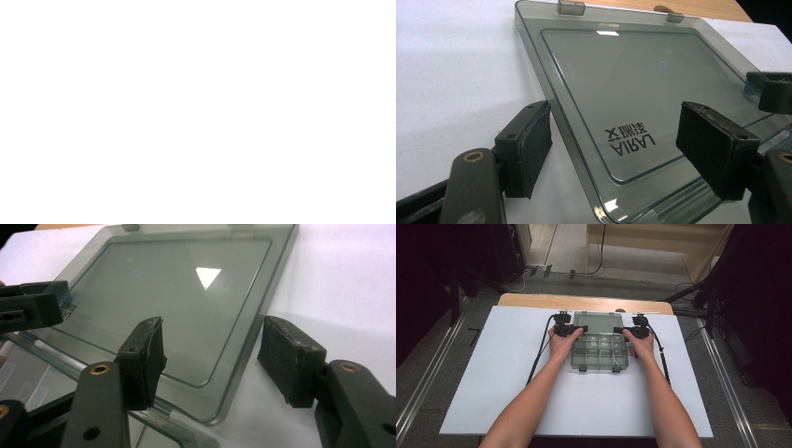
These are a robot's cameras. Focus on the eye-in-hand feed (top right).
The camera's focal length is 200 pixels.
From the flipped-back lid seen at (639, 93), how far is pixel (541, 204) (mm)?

About 92 mm.

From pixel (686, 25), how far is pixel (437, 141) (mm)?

About 249 mm.

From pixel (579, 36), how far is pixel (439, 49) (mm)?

About 86 mm.

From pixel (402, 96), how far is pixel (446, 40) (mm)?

About 38 mm.

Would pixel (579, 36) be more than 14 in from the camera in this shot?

no

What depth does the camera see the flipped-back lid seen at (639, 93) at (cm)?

It's about 14.1 cm away.

